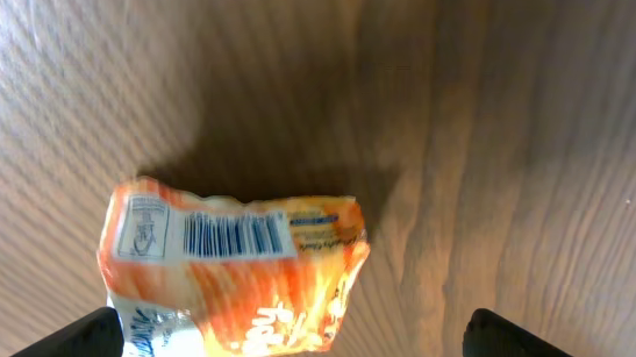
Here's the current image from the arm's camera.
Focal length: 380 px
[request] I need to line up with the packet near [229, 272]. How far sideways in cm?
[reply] Left 1.4cm.
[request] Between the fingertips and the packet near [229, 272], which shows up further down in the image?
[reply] The fingertips.
